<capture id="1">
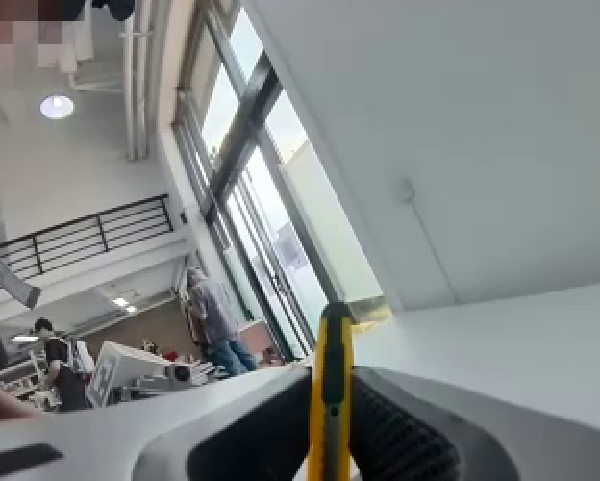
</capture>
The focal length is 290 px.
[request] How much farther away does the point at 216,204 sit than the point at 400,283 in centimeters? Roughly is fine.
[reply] 256
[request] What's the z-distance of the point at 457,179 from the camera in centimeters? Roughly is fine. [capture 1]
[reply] 94
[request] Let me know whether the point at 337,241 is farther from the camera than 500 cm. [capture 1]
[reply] no
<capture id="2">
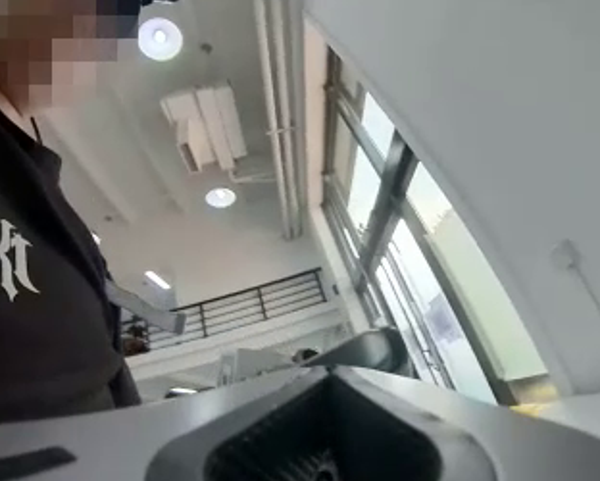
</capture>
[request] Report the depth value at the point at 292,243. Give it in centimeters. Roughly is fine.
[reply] 612
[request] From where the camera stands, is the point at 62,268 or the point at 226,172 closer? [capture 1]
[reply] point at 226,172
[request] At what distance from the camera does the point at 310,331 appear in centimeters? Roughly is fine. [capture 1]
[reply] 304
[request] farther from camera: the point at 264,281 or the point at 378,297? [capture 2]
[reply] point at 264,281
